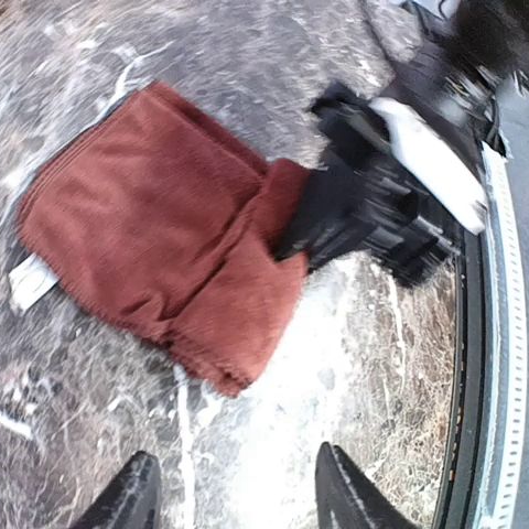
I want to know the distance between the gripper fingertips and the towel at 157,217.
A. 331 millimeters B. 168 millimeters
B
